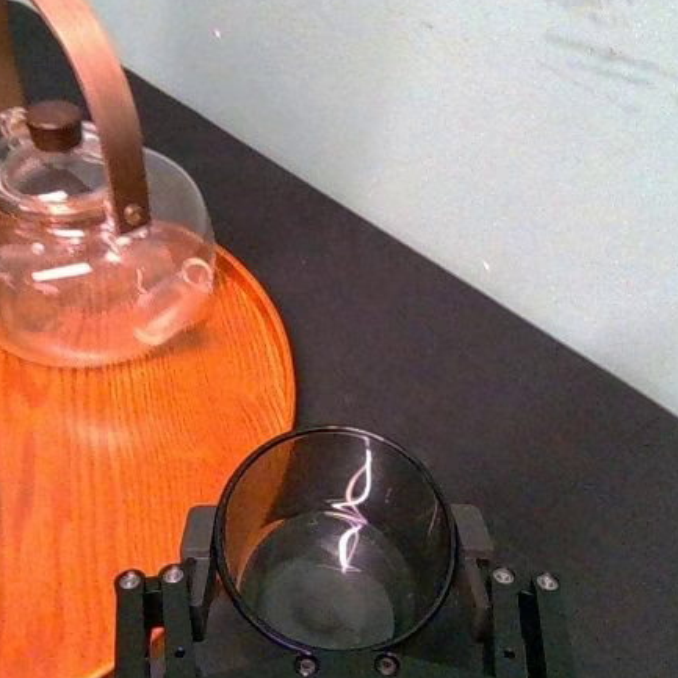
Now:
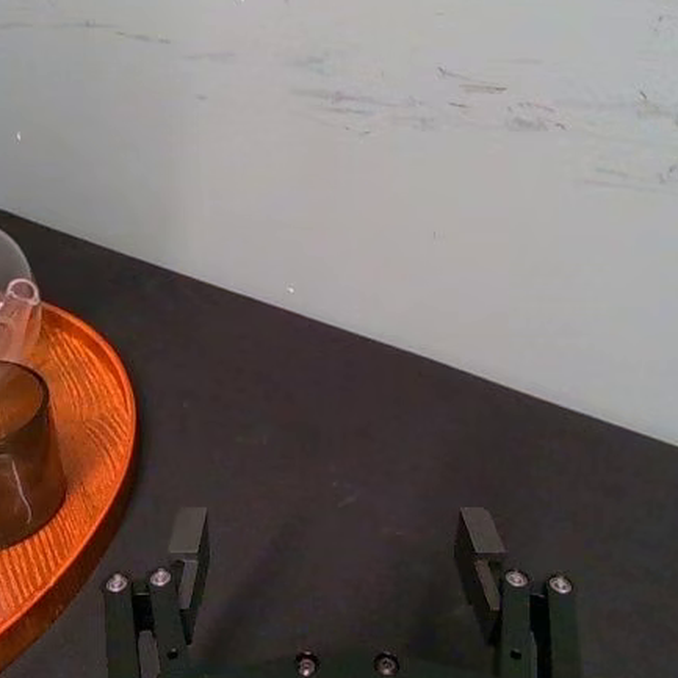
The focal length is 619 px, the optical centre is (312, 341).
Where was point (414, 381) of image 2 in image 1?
[612, 418]
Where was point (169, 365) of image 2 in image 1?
[337, 342]
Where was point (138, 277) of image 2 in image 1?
[319, 218]
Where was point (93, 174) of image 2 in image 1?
[289, 90]
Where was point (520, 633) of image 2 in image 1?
on the gripper
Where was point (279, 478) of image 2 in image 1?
hidden
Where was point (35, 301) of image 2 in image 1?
[207, 286]
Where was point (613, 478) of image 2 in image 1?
out of view
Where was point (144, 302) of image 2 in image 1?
[322, 252]
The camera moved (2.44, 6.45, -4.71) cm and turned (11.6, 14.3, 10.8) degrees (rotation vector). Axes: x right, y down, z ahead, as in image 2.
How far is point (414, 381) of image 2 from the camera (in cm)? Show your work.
In image 1: (612, 418)
Lens distortion: small
Corrected for the turn = (612, 418) rotated by (-11.6, -14.3, -10.8) degrees = (466, 496)
Shift in y = 496 − 381 = 115 px
Pixels from centre = 496 − 341 = 155 px
Depth = (focal length × move down − pixels from centre × move ahead) ÷ shift = (619 × 6.45 − 155 × (-4.71)) ÷ 115 = (3992.55 − (-730.05)) ÷ 115 = 4722.6 ÷ 115 = 41.1 cm
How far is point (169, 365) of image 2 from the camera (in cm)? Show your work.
In image 1: (337, 342)
Lens distortion: small
Corrected for the turn = (337, 342) rotated by (-11.6, -14.3, -10.8) degrees = (192, 480)
Shift in y = 480 − 365 = 115 px
Pixels from centre = 480 − 341 = 139 px
Depth = (focal length × move down − pixels from centre × move ahead) ÷ shift = (619 × 6.45 − 139 × (-4.71)) ÷ 115 = (3992.55 − (-654.69)) ÷ 115 = 4647.24 ÷ 115 = 40.4 cm
